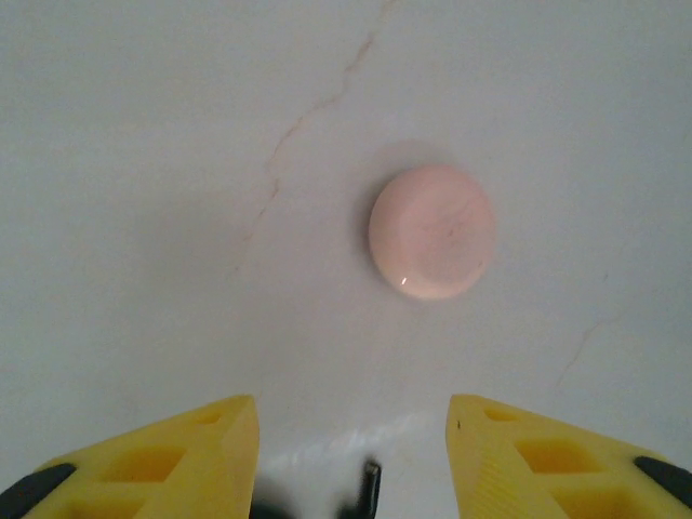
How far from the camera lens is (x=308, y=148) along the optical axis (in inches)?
5.94

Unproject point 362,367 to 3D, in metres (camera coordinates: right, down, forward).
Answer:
(0.006, 0.042, 0.164)

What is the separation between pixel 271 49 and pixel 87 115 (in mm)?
62

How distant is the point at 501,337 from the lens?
187mm

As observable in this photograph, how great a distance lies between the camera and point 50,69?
4.82 inches

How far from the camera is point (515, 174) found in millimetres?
184

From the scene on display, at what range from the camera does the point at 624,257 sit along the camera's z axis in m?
0.211

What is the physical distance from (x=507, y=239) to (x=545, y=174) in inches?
1.40

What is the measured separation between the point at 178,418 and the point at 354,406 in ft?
0.310

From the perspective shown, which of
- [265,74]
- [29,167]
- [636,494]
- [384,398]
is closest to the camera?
[636,494]

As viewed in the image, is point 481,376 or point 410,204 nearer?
point 410,204

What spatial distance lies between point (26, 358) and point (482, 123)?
0.182m

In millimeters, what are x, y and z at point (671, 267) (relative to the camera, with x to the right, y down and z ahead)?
(174, 5, 225)

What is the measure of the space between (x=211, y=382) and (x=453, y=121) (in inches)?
5.31

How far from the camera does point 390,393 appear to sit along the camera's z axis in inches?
6.64

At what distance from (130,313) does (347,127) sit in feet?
0.319

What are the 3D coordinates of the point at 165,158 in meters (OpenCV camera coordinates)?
(-0.058, -0.032, 0.135)

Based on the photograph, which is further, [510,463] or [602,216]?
[602,216]

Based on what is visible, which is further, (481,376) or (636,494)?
(481,376)

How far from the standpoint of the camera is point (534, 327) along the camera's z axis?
193 millimetres

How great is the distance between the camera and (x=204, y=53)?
13.7 cm

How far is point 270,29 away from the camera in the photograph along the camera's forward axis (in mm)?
144

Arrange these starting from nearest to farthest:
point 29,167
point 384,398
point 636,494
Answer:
point 636,494 < point 29,167 < point 384,398
